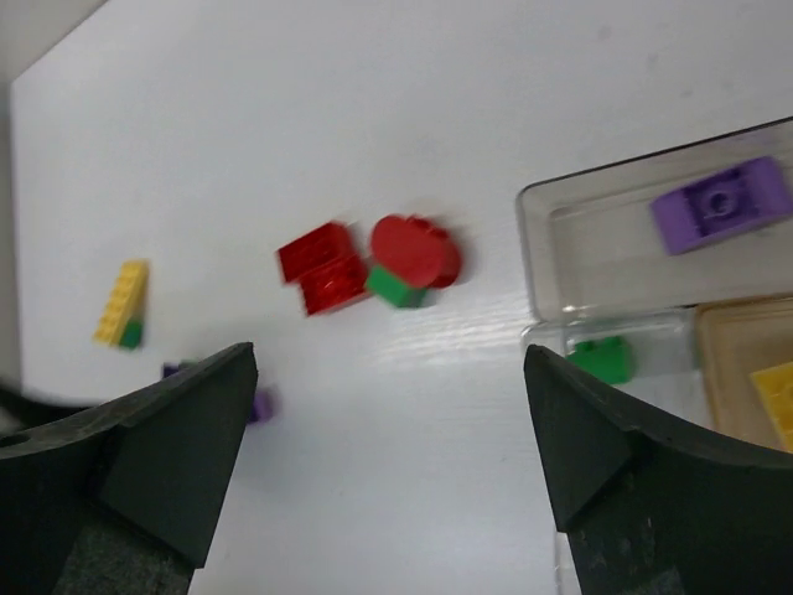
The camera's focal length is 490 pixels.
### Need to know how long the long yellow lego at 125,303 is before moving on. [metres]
0.097 m.

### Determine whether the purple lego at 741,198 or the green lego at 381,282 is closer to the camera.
The purple lego.

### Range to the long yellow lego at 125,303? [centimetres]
52.0 cm.

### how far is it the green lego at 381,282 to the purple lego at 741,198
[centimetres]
21.7 cm.

